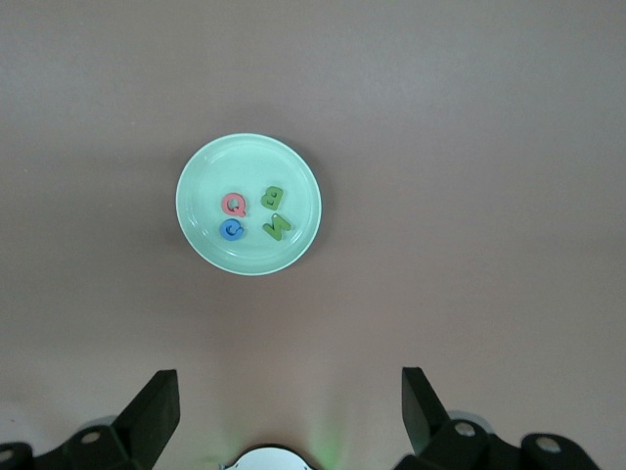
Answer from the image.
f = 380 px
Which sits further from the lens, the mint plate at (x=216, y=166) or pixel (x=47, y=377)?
Pixel (x=47, y=377), by depth.
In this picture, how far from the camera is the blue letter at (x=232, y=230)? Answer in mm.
About 544 mm.
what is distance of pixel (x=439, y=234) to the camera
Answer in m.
Roughly 0.553 m from the viewpoint.
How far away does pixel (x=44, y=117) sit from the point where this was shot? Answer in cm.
Its depth is about 50.6 cm.
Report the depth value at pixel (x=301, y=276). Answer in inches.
Roughly 22.6 in from the viewpoint.
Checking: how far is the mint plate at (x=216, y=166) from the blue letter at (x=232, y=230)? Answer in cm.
roughly 9.2 cm
